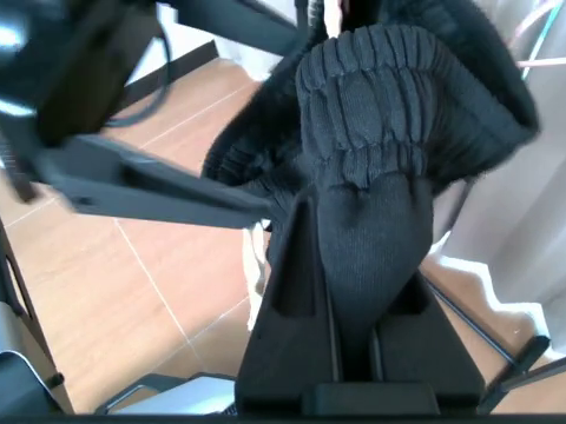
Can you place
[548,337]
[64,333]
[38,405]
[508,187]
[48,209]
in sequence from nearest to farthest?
[38,405], [508,187], [548,337], [64,333], [48,209]

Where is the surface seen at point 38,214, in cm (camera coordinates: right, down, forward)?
(-92.5, 1.0, 148.4)

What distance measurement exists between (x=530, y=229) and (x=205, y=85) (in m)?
1.419

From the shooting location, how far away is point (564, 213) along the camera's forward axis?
717 millimetres

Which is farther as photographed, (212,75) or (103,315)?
(212,75)

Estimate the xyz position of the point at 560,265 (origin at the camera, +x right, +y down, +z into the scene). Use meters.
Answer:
(0.646, 0.125, 0.837)

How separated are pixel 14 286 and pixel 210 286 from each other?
0.886 meters

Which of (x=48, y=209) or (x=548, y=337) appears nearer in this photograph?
(x=548, y=337)

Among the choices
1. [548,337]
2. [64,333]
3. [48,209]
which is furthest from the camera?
[48,209]

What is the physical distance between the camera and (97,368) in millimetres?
1148

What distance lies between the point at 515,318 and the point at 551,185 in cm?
50.3

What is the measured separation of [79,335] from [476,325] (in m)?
1.206

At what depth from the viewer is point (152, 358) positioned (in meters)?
1.143

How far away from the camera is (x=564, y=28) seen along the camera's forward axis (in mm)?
505

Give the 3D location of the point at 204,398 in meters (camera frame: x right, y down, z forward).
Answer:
(-0.168, 0.404, 0.829)

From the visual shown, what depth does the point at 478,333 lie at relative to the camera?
1060mm

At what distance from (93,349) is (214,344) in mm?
371

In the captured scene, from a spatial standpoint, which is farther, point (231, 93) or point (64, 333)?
point (231, 93)

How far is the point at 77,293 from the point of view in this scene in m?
1.287

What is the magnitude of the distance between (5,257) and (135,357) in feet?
2.903

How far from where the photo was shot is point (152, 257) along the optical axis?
4.353ft

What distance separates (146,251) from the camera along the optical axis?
4.400 feet

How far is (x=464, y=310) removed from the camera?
3.619 feet
